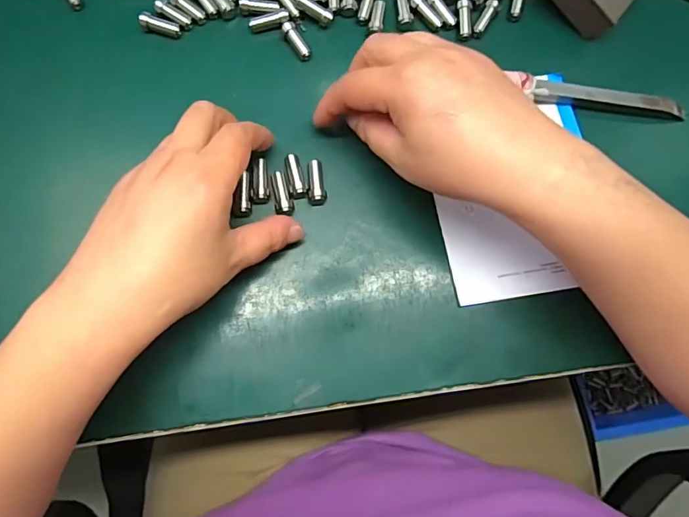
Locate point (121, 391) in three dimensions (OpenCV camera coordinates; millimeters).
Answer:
(-122, 71, 275)

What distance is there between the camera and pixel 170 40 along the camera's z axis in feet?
1.05

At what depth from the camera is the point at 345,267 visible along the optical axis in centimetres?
30.0

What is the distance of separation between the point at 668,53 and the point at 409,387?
1.056 feet

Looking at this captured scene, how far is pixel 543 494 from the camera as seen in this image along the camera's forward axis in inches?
9.91

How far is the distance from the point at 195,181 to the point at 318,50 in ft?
0.51

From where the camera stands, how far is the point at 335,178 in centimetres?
31.0

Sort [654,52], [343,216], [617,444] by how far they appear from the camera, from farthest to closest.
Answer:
[617,444] > [654,52] > [343,216]

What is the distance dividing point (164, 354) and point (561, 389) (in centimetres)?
38.9

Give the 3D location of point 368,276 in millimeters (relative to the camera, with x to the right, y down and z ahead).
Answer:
(14, 10, 300)

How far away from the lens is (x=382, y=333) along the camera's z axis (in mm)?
294

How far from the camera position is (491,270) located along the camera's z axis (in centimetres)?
30.6

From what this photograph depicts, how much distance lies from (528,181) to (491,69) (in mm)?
66

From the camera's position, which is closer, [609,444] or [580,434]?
[580,434]

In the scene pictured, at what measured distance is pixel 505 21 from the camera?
348mm

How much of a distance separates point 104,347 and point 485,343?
0.20 m

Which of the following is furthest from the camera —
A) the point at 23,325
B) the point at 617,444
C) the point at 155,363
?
the point at 617,444

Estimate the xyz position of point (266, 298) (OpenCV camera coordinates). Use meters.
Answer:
(-0.046, 0.022, 0.292)

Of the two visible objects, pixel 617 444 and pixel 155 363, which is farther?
pixel 617 444

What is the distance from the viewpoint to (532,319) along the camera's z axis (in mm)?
303

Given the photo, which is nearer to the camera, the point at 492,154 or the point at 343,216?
the point at 492,154

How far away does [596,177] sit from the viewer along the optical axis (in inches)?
9.07

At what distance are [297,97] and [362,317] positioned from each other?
150 millimetres
